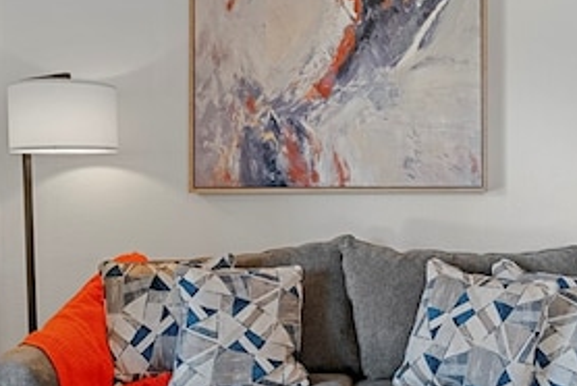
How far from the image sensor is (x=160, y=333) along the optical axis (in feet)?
8.64

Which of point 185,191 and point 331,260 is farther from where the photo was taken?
point 185,191

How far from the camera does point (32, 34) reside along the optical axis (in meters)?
3.36

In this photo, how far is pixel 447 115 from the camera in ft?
10.2

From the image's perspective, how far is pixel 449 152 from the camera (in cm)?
312

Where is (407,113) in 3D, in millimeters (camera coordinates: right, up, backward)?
(482, 321, -3140)

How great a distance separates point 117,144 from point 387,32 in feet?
3.82

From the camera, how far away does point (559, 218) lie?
3.11 meters

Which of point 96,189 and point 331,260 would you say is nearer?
point 331,260

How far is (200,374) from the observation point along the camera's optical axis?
7.99 feet

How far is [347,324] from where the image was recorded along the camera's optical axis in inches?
108

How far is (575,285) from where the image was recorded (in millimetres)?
2477

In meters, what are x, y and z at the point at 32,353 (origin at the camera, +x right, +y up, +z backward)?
(-0.72, -0.45, -2.26)

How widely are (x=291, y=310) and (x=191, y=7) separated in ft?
4.51

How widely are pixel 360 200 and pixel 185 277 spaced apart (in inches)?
35.7

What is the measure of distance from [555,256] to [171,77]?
5.51 feet

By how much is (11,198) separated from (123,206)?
1.56 ft

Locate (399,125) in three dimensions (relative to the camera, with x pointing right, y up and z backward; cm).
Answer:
(45, 27, -315)

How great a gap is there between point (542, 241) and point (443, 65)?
2.68ft

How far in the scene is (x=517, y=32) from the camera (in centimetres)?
312

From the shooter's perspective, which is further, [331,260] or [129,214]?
[129,214]
